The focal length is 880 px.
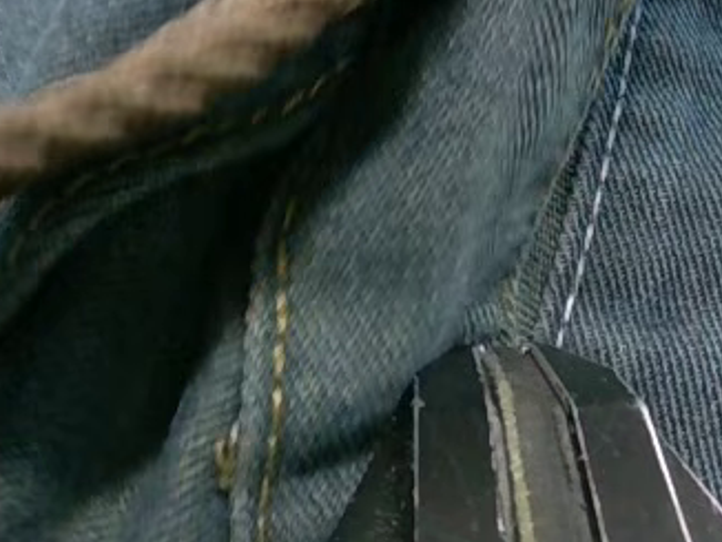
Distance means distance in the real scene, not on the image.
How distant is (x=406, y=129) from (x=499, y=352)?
23 mm

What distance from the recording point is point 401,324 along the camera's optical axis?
84 millimetres

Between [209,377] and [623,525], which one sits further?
[209,377]

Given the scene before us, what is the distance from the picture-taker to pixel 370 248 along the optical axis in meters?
0.09

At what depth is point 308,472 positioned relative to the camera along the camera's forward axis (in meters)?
0.08

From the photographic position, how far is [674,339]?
9.4 cm

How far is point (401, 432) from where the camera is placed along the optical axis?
2.83 inches

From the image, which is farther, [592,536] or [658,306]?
[658,306]

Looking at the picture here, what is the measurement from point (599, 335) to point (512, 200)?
1.9 cm

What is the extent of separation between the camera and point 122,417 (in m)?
0.09

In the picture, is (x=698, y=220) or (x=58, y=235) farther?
(x=698, y=220)

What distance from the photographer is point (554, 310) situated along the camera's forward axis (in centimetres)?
9.6

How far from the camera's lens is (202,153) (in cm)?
7.9

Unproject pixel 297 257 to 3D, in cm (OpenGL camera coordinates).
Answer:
(-0.6, 0.1, -8.5)

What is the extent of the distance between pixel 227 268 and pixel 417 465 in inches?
1.29

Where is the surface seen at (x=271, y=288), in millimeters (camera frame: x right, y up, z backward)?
(-8, -2, -85)

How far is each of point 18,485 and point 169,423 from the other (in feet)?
0.05

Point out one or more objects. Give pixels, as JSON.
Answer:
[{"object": "braided strap", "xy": [200, 51]}]
